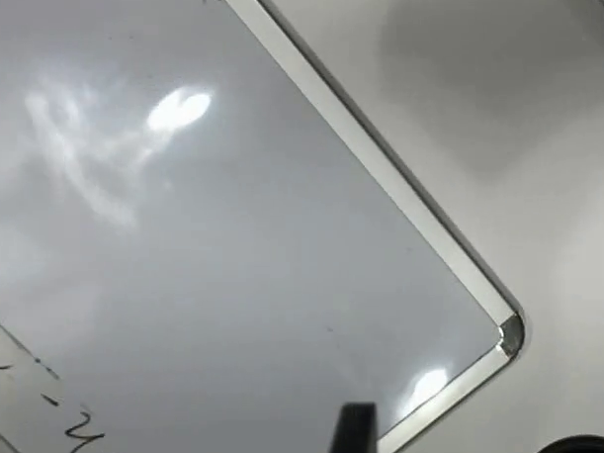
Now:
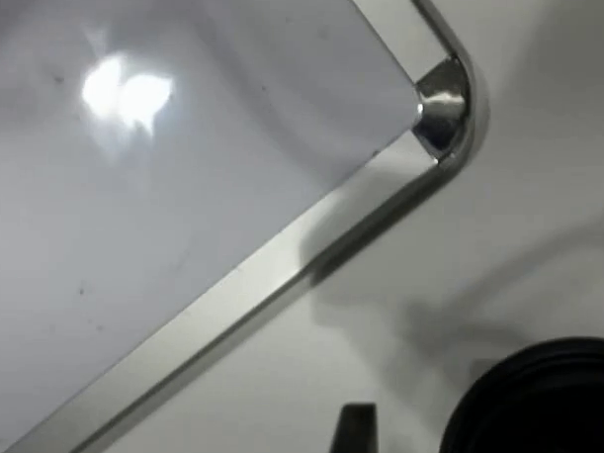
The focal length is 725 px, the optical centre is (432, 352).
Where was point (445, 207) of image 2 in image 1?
[514, 378]
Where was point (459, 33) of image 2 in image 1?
[518, 299]
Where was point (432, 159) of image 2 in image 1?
[505, 360]
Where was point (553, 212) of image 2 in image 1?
[567, 378]
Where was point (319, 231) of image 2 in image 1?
[459, 390]
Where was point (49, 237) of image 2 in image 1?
[322, 402]
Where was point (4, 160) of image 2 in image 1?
[302, 368]
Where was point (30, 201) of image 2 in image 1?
[313, 386]
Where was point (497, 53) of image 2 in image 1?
[537, 307]
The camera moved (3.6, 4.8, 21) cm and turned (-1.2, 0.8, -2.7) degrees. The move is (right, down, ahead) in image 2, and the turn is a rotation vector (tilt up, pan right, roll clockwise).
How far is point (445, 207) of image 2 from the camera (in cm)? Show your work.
Match in image 1: (514, 378)
Lens distortion: small
With the camera's turn undone = (514, 378) rotated by (1.2, -0.8, 2.7) degrees = (503, 366)
Parallax in y = 366 - 207 = 159 px
Pixels from centre = 366 - 352 = 14 px
Depth = (focal length * move down - pixels from centre * move ahead) / parallax = (725 * 4.8 - 14 * 21) / 159 = (3480 - 294) / 159 = 3186 / 159 = 20.0 cm
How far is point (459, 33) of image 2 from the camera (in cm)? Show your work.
Match in image 1: (518, 299)
Lens distortion: small
With the camera's turn undone = (518, 299) rotated by (1.2, -0.8, 2.7) degrees = (511, 288)
Parallax in y = 288 - 33 = 255 px
Pixels from centre = 288 - 352 = -64 px
Depth = (focal length * move down - pixels from centre * move ahead) / parallax = (725 * 4.8 - (-64) * 21) / 255 = (3480 - (-1344)) / 255 = 4824 / 255 = 18.9 cm
